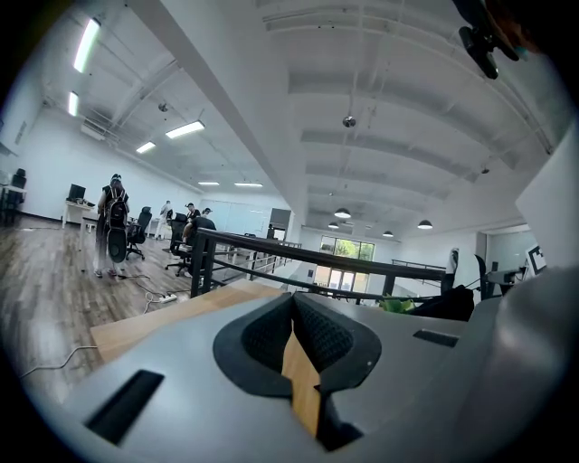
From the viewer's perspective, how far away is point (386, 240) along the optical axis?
5.721 m

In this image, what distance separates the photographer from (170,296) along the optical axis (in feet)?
4.289

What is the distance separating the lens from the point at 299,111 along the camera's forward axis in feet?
7.583

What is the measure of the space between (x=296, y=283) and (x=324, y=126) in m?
3.284

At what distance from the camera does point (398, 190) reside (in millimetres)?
3920

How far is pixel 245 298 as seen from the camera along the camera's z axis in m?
0.573

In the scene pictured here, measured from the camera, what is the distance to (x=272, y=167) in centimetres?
213.1

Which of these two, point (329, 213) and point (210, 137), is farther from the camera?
point (329, 213)

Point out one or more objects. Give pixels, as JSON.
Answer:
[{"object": "bag", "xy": [448, 306]}]

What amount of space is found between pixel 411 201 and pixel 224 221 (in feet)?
24.239

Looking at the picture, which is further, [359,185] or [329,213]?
[329,213]

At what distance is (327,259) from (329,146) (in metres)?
3.343

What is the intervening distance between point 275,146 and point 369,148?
246.5cm

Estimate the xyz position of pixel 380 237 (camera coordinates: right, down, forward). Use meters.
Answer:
(4.274, 0.446, 5.811)

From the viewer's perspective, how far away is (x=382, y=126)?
2.179 m

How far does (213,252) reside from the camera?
1050mm

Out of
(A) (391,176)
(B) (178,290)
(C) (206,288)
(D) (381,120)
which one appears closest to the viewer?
(C) (206,288)

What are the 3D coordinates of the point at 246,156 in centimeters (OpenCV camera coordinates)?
(-130.2, -212.1, 370.3)
